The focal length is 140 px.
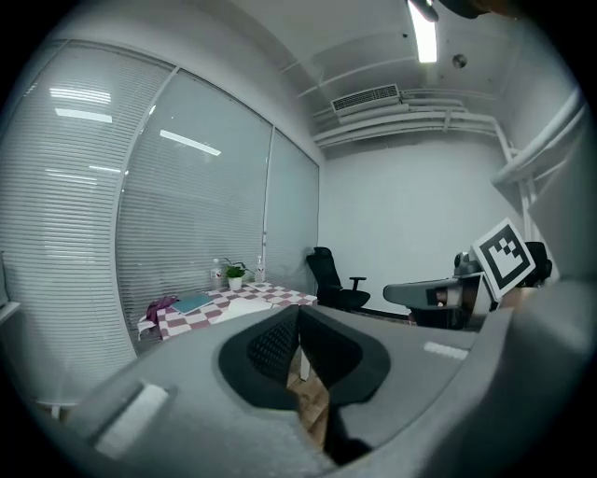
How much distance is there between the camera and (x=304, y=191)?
1900 mm

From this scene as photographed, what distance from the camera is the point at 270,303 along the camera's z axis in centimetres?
74.9

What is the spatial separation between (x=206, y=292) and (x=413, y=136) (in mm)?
3377

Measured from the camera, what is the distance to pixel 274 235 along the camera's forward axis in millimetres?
1435

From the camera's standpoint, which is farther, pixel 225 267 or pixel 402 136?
pixel 402 136

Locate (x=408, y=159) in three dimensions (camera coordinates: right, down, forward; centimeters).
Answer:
(173.3, -124.3, 171.3)

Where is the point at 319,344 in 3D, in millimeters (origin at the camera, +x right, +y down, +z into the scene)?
(14, 70, 79)

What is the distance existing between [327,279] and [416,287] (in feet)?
6.151

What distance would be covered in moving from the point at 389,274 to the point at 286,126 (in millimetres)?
2446

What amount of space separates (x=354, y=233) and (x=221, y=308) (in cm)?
196.6

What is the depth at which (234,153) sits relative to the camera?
1010 mm

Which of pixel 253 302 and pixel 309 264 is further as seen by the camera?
pixel 309 264

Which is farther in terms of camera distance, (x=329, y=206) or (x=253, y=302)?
(x=329, y=206)

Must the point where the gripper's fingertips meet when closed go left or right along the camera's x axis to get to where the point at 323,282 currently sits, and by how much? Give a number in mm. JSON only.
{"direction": "right", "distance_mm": 332}

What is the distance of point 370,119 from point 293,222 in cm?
184.7

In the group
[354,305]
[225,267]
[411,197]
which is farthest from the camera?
[411,197]

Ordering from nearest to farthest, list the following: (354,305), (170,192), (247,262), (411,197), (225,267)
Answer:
(170,192), (225,267), (247,262), (354,305), (411,197)

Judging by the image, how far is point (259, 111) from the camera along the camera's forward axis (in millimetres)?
1141

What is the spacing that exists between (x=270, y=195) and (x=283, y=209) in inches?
9.21

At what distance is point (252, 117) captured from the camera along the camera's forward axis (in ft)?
3.614

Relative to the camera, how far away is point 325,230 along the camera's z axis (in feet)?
7.617

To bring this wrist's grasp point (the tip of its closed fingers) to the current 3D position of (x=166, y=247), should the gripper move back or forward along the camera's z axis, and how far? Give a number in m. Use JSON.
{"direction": "forward", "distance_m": 0.555}

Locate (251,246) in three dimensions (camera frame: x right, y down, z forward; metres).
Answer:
(-0.409, 0.071, 1.199)

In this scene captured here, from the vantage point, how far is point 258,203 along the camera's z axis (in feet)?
4.124

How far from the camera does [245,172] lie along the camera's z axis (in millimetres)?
1117

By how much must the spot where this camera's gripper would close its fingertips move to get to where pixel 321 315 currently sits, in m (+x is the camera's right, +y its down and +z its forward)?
(0.008, -0.001, -0.022)

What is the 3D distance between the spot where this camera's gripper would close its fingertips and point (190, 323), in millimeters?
672
